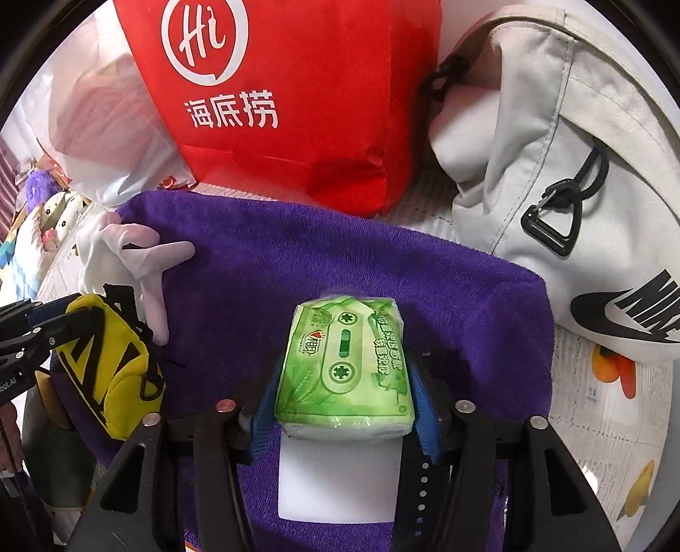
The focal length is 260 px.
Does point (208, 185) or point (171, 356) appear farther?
point (208, 185)

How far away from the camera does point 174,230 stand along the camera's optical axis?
0.613ft

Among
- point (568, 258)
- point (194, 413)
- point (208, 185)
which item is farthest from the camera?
point (208, 185)

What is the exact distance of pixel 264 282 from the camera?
170 mm

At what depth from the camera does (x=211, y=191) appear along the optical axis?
23.1 cm

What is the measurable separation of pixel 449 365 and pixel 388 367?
2.00 inches

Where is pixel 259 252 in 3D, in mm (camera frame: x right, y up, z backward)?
(-61, 26, -177)

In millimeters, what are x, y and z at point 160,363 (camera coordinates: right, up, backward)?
(-132, -53, -147)

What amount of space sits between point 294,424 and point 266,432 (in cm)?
1.4

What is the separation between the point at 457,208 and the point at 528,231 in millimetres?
69

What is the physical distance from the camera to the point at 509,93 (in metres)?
0.081

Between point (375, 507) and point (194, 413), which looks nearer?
point (375, 507)

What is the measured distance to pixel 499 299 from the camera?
119mm

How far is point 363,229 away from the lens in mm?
147

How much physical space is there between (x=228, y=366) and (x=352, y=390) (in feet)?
0.306

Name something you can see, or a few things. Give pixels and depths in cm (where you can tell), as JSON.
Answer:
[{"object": "white label", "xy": [338, 480], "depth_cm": 8.8}, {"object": "green tissue pack", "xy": [344, 365], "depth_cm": 10.1}, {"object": "grey Nike bag", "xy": [574, 191]}, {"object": "towel", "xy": [298, 255], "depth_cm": 17.1}]

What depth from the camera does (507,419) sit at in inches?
3.71

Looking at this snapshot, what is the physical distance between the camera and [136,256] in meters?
0.142
